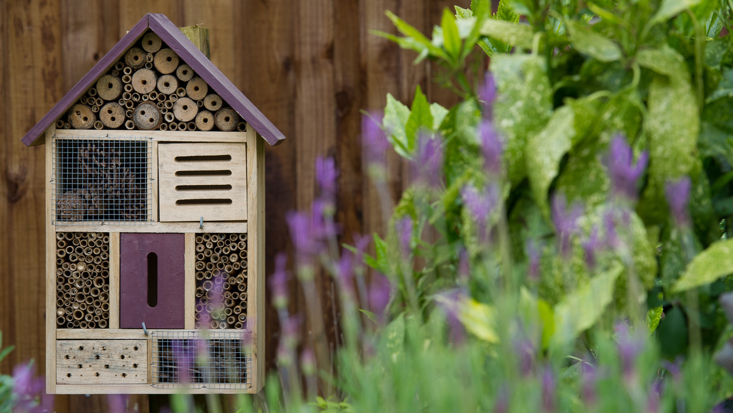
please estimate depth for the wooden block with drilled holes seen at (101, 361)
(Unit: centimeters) 79.0 centimeters
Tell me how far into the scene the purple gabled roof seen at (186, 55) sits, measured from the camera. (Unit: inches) 30.4 inches
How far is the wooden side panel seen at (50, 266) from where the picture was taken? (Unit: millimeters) 790 millimeters
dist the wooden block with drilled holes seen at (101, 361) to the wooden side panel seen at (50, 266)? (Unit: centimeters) 11.5 centimeters
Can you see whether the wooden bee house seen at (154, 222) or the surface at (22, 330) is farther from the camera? the surface at (22, 330)
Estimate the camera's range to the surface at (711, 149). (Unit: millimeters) 530 millimeters
